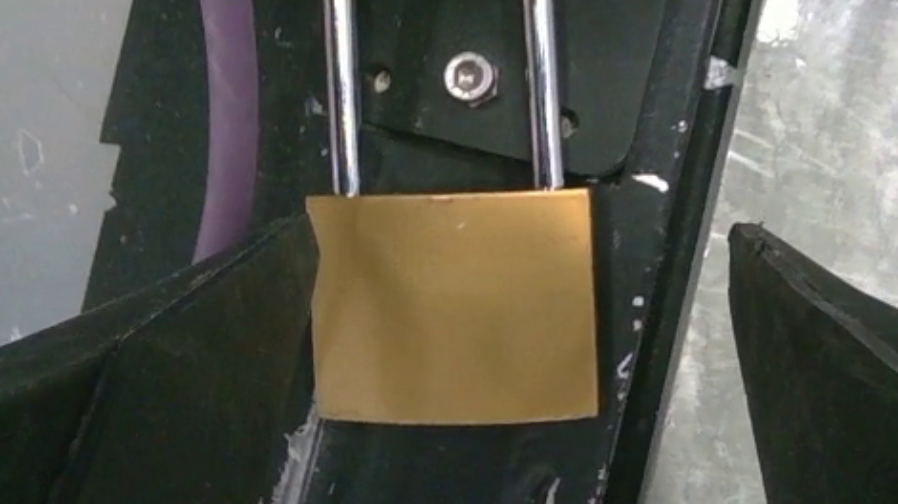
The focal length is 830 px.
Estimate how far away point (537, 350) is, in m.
0.159
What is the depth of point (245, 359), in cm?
11.8
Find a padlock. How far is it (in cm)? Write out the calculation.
Position in the image: (455, 325)
Endpoints: (330, 136), (560, 128)
Apparent span = sqrt((560 - 330)^2 + (136 - 128)^2) = 230 px
Physical span: about 4.6 cm
Depth = focal length * physical span / apparent span = 830 * 4.6 / 230 = 16.6 cm
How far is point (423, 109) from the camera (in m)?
0.174
